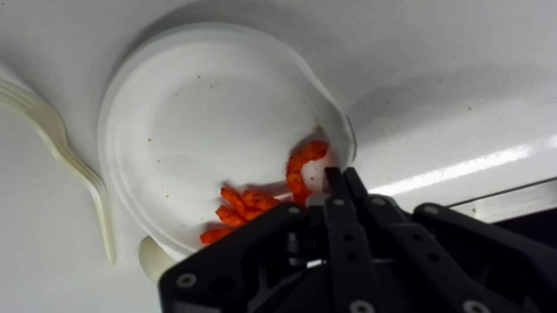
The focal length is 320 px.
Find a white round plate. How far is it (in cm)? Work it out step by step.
Position in the image: (217, 121)
Edge pixels: (163, 35), (247, 183)
Apparent span = √((247 - 163)² + (183 - 35)²) = 170 px
True span ≈ 9.0 cm
Distance from the camera = focal length · true span / apparent span = 320 · 9.0 / 170 = 16.9 cm
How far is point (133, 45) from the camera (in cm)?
17.3
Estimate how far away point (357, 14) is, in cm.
15.3
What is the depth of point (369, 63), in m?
0.161
